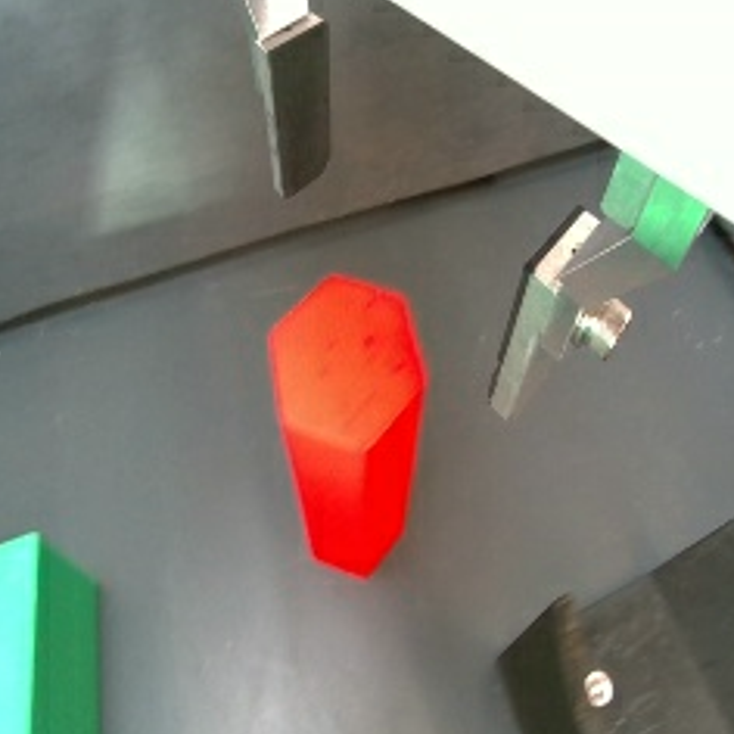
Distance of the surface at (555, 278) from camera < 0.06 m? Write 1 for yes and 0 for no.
0

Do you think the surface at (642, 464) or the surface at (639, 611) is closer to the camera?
The surface at (642, 464) and the surface at (639, 611) differ in depth, and the closer of them is the surface at (639, 611).

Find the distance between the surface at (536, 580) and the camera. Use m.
Measured from the camera, the surface at (536, 580) is 0.223 m away.

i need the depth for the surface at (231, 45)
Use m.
Measured from the camera, the surface at (231, 45) is 0.277 m away.

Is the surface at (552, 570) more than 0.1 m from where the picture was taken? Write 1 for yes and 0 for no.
1

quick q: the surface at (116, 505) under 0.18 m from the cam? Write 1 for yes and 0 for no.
0

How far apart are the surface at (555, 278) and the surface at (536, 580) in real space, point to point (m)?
A straight line from the surface at (555, 278) to the surface at (536, 580) would be 0.155 m long.

